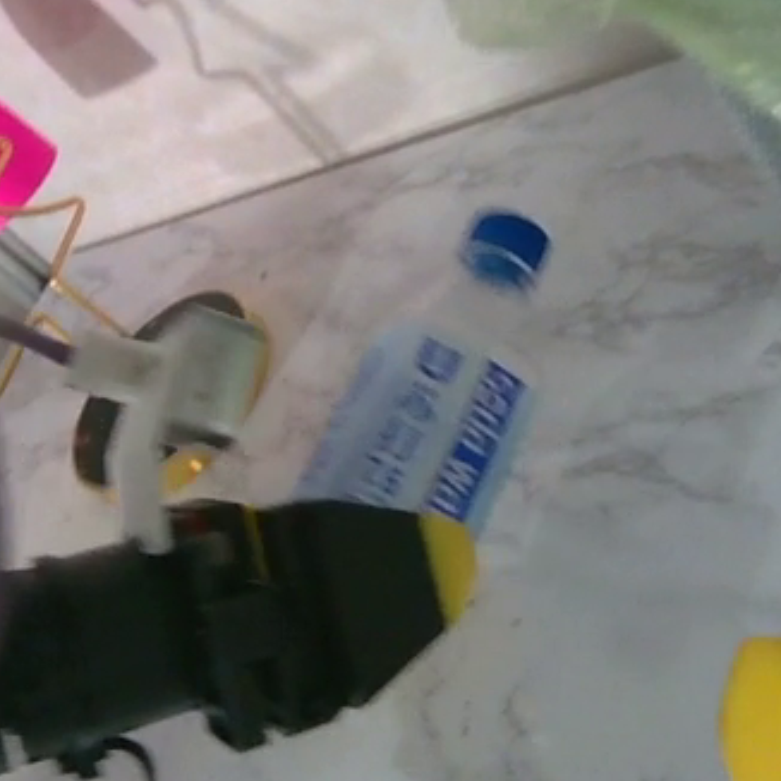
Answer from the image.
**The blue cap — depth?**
approximately 34.0 cm

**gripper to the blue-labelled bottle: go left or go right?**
right

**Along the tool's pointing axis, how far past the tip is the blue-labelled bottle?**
approximately 19.5 cm

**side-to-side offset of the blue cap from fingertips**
right: 8.8 cm

